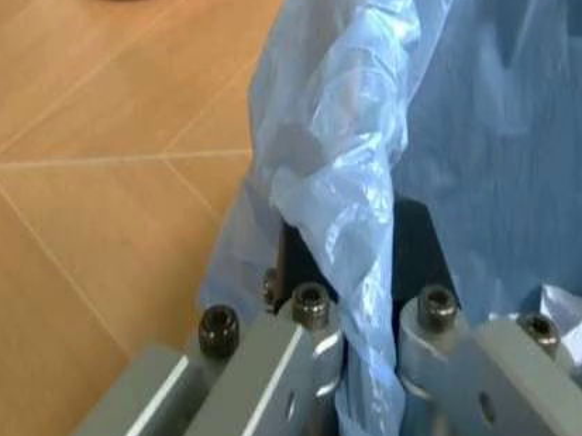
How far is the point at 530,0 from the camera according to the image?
0.549 ft

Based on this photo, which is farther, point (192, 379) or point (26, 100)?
point (26, 100)

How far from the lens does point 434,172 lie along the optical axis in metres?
0.212

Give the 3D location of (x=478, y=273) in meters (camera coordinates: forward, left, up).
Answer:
(0.236, -0.100, -0.022)

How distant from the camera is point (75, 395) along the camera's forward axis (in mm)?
434

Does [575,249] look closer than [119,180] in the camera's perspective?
Yes

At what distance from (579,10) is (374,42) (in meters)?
0.124

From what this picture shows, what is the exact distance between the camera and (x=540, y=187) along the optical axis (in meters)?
0.208

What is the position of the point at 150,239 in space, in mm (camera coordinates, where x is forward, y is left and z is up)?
(499, 152, -17)

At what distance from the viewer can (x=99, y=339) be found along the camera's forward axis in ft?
1.494

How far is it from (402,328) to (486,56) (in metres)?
0.129

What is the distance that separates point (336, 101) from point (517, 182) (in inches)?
5.92

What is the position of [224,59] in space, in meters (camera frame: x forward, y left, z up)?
(0.607, 0.089, 0.161)

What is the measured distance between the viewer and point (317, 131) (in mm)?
96

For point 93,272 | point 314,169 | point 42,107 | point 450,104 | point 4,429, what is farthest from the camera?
point 42,107

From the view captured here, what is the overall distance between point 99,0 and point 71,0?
38 mm

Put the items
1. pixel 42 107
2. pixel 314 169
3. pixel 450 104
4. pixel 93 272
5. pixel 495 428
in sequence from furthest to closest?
pixel 42 107 > pixel 93 272 > pixel 450 104 > pixel 314 169 > pixel 495 428

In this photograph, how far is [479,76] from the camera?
0.186m

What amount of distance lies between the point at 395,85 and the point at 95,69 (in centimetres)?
57.8

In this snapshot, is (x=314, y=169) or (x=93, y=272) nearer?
(x=314, y=169)

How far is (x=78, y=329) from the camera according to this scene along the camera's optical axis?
0.458 meters

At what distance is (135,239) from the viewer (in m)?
0.498

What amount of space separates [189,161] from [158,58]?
0.137 metres
